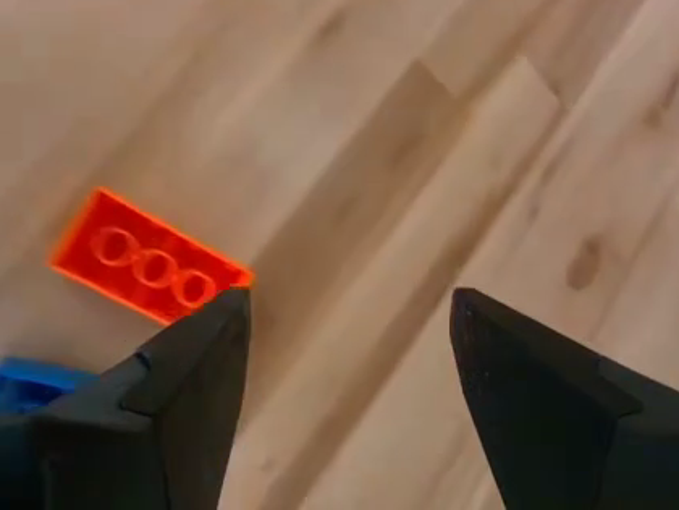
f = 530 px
In Hebrew reading order, which of the orange block near [130, 256] or the blue block near [28, 382] would be read first?
Answer:
The orange block
If the gripper were directly over the orange block near [130, 256] but should be over the blue block near [28, 382], which way should it shift to correct the error, left or right?
Answer:
Left
